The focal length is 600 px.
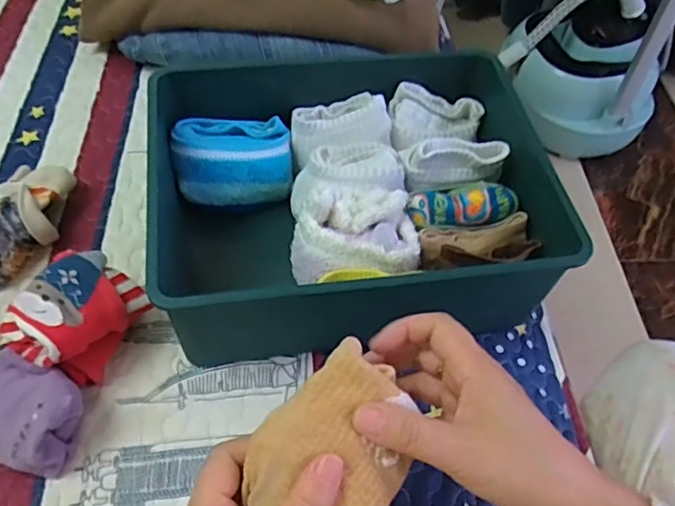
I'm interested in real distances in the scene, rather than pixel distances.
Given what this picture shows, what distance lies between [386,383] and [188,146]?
0.30 meters

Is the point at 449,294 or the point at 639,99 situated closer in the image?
the point at 449,294

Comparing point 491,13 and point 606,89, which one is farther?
point 491,13

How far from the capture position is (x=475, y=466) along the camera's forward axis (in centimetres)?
28.8

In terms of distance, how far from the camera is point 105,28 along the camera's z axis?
63.7 cm

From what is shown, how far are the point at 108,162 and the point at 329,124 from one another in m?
0.22

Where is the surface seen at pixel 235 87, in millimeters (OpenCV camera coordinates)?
(-88, -143, 516)

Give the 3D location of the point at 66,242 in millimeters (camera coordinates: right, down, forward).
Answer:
(-240, -10, 530)

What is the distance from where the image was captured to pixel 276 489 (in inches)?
11.26

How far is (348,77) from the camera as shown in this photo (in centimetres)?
53.3

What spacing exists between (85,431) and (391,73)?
1.266ft

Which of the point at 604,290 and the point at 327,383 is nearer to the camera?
the point at 327,383

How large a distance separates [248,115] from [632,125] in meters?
1.00

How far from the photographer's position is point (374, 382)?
0.995ft

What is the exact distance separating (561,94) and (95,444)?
1059 mm

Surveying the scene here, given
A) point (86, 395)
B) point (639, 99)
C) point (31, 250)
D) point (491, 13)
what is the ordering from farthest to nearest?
point (491, 13) → point (639, 99) → point (31, 250) → point (86, 395)

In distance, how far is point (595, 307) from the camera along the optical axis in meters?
1.03

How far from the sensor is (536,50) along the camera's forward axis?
1165 mm

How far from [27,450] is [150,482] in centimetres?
8.3

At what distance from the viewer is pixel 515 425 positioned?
0.961 feet

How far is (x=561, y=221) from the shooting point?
0.45 metres

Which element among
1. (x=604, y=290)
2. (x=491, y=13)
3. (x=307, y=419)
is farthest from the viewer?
(x=491, y=13)

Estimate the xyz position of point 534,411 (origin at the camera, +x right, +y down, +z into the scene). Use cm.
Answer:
(10.1, 8.1, 30.6)
